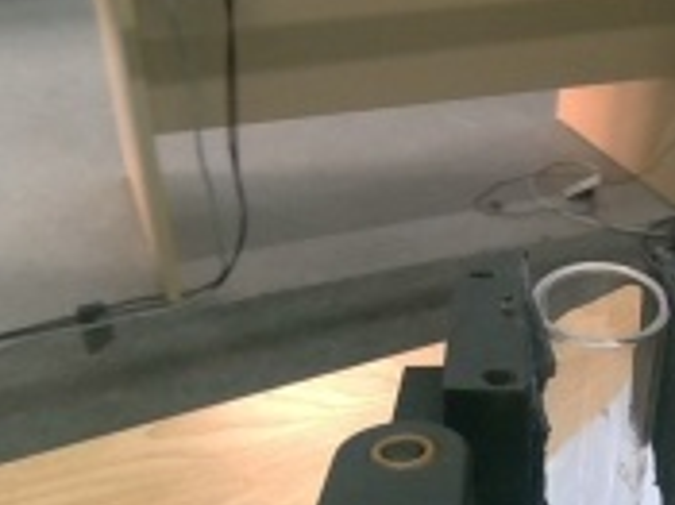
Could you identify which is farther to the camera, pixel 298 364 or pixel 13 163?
pixel 13 163

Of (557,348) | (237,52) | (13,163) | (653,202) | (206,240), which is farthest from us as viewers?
(13,163)

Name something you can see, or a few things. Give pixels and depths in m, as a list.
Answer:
- wooden desk [460, 25]: 1.563 m

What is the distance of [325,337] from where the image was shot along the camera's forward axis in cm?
153.2

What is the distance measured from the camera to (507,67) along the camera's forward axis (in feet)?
5.364

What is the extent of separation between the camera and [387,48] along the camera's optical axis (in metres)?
1.541

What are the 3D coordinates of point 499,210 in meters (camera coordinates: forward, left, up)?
(1.908, -0.375, 0.098)

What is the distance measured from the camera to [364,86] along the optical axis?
1569 mm

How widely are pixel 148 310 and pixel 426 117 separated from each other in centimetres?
107.6

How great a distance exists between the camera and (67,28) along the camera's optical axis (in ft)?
10.241

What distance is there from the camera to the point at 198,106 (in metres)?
1.489

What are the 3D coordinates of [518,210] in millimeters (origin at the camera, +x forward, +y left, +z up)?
(1904, -419, 99)

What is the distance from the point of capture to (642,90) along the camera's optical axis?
1.935m

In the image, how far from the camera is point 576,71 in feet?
5.522

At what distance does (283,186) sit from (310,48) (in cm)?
58.4

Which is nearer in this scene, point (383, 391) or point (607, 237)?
point (383, 391)

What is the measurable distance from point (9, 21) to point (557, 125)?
197.1 cm

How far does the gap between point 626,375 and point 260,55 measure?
1435 mm
